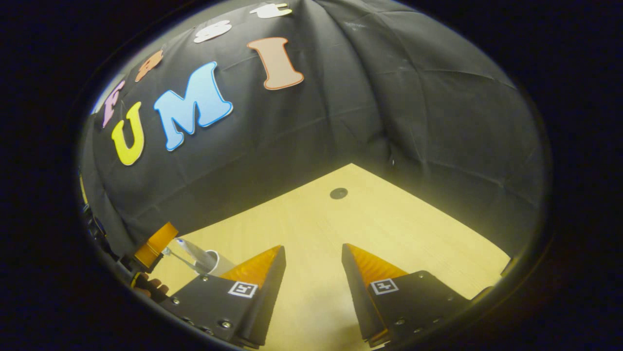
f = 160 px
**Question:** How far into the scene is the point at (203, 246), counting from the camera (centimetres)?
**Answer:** 38.7

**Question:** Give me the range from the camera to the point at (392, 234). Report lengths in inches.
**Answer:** 11.0

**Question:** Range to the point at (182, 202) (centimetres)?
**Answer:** 50.8

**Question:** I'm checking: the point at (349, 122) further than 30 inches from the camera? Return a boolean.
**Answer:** false

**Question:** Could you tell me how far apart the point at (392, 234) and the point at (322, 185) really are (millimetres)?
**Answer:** 329

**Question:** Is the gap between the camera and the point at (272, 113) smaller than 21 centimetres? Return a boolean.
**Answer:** false

